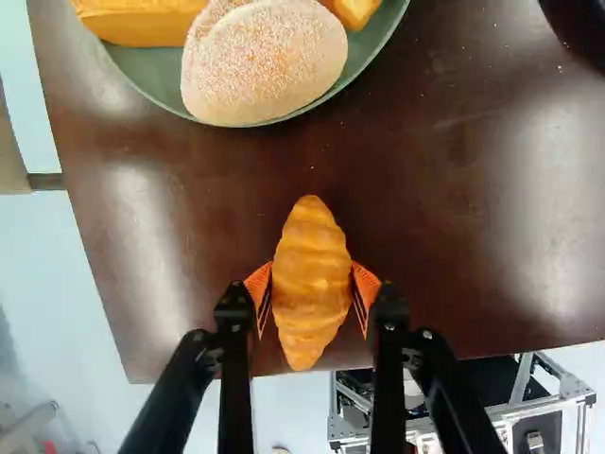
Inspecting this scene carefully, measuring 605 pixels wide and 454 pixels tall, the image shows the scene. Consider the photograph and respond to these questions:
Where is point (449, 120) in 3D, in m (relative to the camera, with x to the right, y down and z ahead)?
(0.108, -0.090, 0.174)

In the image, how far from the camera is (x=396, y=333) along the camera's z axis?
11.9cm

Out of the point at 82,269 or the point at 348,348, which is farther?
the point at 82,269

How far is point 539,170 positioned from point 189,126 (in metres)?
0.288

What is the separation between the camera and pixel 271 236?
20.3 cm

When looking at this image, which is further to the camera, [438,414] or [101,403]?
[101,403]

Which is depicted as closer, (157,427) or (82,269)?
(157,427)

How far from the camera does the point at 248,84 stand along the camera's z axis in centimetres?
12.9

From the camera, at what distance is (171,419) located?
0.293 feet

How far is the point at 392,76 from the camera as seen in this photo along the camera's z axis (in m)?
0.173

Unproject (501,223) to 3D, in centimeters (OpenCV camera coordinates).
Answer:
(15.7, -1.0, 18.4)

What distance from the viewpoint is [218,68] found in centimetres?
12.4

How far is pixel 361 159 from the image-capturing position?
0.185 metres

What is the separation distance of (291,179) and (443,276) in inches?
6.15

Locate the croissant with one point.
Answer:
(309, 284)

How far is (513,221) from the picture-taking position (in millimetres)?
183

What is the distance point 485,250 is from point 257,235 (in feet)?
0.643

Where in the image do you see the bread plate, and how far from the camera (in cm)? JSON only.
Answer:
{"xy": [159, 73], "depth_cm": 17.8}

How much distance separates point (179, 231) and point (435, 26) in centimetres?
26.7
